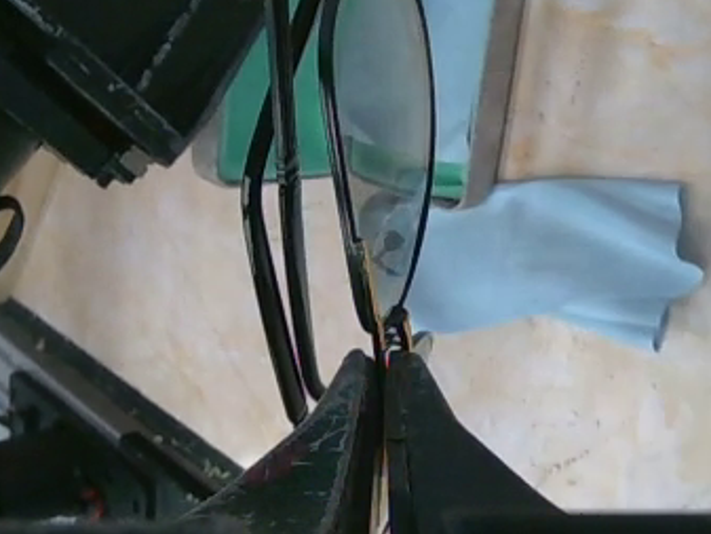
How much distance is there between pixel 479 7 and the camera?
298 mm

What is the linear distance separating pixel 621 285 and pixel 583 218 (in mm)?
27

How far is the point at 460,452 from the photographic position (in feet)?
0.315

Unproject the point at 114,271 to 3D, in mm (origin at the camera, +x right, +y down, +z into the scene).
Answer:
(-151, 2, 534)

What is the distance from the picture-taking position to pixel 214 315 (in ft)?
1.511

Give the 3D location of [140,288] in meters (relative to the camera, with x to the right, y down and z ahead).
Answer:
(-0.131, 0.013, 0.515)

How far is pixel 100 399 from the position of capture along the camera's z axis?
0.585 meters

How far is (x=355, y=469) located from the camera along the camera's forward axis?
92 mm

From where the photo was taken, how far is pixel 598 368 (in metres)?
0.290

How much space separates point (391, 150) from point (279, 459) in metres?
0.065

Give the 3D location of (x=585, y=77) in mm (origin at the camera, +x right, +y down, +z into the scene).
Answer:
(78, -65, 276)

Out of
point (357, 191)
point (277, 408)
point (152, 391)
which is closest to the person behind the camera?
point (357, 191)

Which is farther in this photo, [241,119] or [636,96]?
[241,119]

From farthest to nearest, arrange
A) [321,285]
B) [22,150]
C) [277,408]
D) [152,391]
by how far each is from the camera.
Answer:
[152,391], [277,408], [321,285], [22,150]

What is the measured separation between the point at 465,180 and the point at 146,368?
0.296 m

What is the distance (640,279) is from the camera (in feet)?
0.875

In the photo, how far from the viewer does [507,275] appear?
0.305 m

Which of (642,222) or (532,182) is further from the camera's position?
(532,182)

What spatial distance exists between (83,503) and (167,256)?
0.671 ft

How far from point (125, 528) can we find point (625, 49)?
263mm

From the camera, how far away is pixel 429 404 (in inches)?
4.50

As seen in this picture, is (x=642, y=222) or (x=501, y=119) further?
(x=501, y=119)
